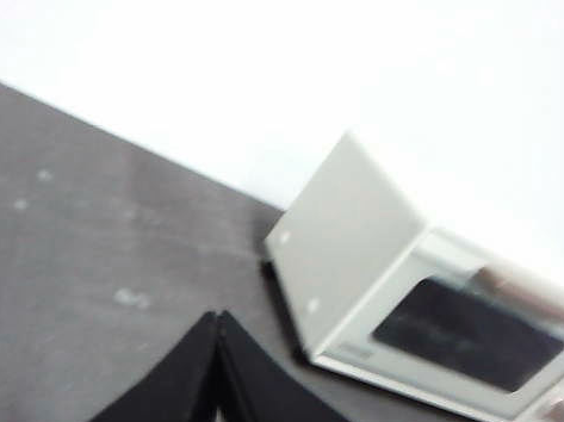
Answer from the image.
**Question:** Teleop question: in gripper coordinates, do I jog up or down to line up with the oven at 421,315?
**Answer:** Down.

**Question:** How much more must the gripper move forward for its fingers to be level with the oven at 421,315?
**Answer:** 34.5 cm.

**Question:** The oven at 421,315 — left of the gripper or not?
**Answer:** No.

